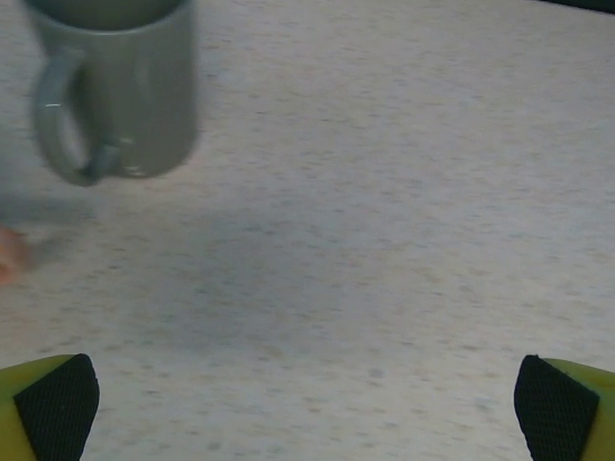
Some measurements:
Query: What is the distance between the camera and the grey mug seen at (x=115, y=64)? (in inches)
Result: Somewhere near 7.6 inches.
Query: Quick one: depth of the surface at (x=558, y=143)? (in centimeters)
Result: Maybe 36.9 centimeters.
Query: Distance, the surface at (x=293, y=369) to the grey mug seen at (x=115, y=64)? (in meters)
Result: About 0.178 meters, straight-line.
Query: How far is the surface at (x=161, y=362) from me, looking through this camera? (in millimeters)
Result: Close to 231 millimeters.
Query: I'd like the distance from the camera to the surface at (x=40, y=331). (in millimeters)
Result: Depth: 228 millimeters.
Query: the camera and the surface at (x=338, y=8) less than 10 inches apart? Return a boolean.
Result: false
